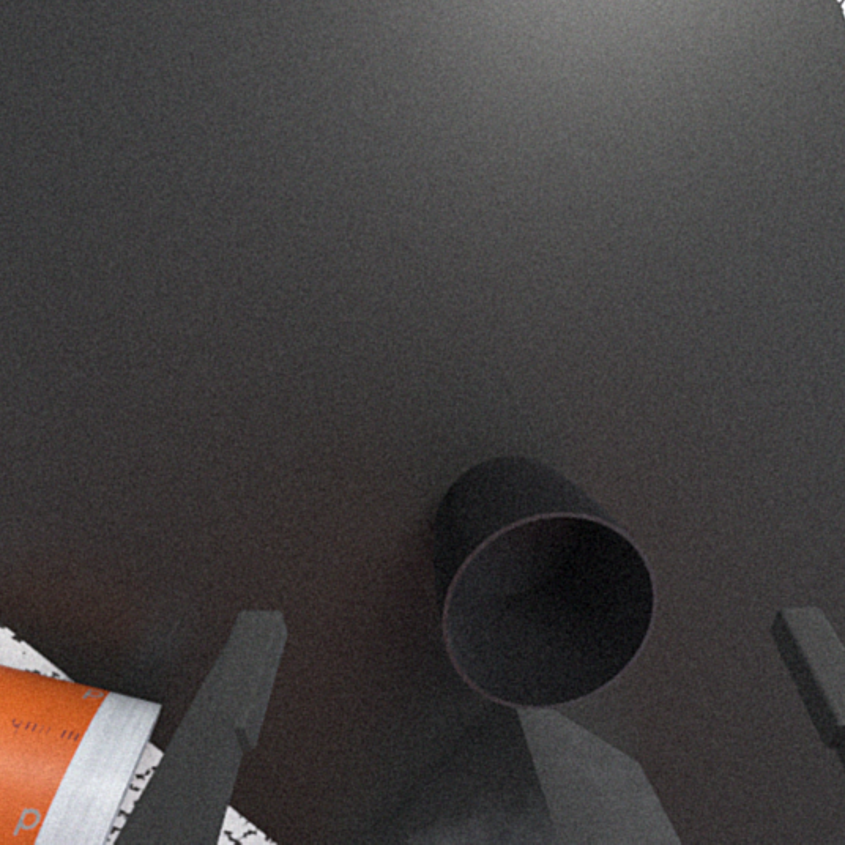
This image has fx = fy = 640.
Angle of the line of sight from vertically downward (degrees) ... 16
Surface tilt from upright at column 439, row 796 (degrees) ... 0
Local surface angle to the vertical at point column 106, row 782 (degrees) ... 43
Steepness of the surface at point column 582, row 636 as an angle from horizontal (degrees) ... 87
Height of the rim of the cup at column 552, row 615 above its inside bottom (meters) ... 0.049
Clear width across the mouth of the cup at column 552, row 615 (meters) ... 0.053
